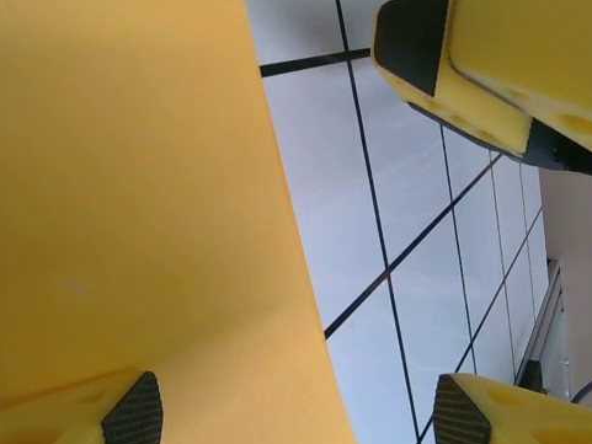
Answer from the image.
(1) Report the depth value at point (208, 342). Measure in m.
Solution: It's roughly 0.137 m from the lens.
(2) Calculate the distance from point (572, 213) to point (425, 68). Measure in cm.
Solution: Roughly 58.7 cm in a straight line.
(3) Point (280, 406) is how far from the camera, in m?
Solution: That's 0.165 m.
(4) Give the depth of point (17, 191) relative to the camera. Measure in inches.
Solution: Close to 3.8 in.
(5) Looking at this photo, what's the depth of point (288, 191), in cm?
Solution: Around 17.0 cm.
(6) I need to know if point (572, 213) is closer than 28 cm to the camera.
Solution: No
